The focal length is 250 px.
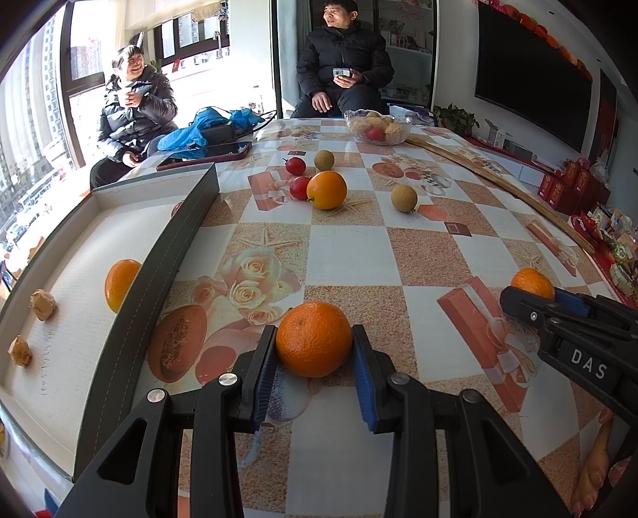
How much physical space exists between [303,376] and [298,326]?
0.024 metres

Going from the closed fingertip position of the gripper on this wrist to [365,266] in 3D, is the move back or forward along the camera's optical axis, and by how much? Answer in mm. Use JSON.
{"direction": "forward", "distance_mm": 36}

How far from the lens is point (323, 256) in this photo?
0.174 m

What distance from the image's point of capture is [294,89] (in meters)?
1.196

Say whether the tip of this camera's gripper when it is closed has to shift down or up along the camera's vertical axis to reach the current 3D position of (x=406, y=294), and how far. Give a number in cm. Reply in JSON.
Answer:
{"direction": "up", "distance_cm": 2.0}

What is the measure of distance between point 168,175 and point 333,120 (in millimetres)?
442

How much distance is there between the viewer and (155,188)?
24.0 cm

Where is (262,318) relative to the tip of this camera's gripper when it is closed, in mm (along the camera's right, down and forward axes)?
(-29, -8, 7)

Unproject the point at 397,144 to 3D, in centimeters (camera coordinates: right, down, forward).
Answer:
(15.3, -22.9, 38.3)

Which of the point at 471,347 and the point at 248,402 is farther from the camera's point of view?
the point at 471,347

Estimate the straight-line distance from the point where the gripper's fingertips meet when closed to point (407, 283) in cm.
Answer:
7.3

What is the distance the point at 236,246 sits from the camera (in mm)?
183

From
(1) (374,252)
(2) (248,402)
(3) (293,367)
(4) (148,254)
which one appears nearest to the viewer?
(2) (248,402)

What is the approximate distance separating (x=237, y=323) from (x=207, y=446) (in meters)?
0.092

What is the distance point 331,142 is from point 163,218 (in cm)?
29.5

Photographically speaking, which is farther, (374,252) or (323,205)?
(323,205)

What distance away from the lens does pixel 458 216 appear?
0.706 feet

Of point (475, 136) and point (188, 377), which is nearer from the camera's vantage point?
point (188, 377)

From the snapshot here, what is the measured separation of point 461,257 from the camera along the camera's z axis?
17.4cm

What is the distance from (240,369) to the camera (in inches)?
3.28

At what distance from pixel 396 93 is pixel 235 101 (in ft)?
4.015

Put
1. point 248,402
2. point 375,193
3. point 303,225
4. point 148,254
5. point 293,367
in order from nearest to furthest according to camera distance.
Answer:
point 248,402, point 293,367, point 148,254, point 303,225, point 375,193

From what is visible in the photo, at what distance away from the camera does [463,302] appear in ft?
0.467

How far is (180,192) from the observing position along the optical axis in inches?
9.73

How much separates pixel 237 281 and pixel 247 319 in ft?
0.106

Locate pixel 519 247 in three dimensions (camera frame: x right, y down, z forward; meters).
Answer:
(0.211, -0.025, 0.184)

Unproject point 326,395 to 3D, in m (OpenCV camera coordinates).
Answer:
(0.006, 0.059, 0.107)
